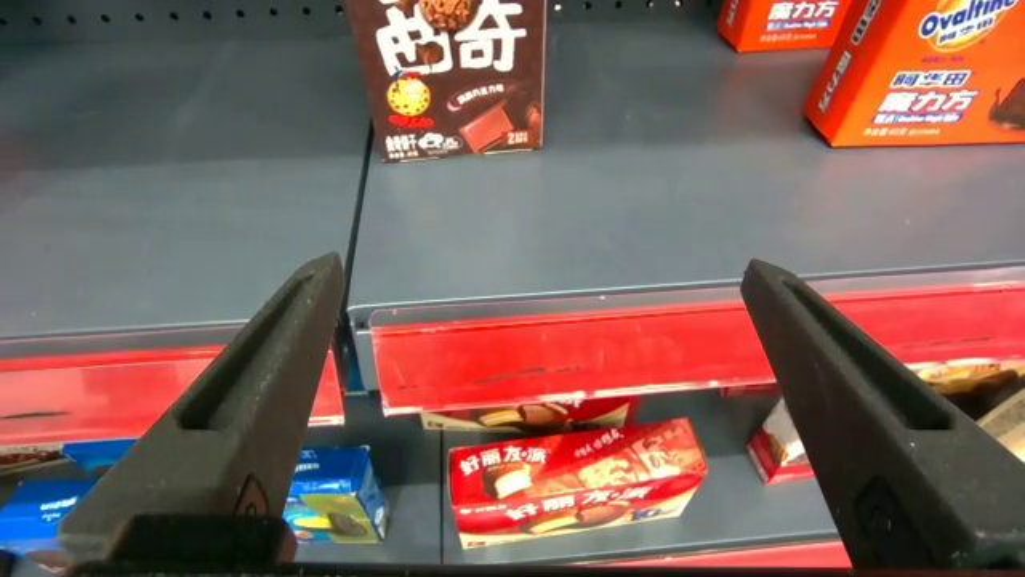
How long is the cracker box at (553,486) physically?
=> ~0.236 m
The grey shelf board at (742,513) and the cracker box at (553,486): distance?
=> ~0.240 m
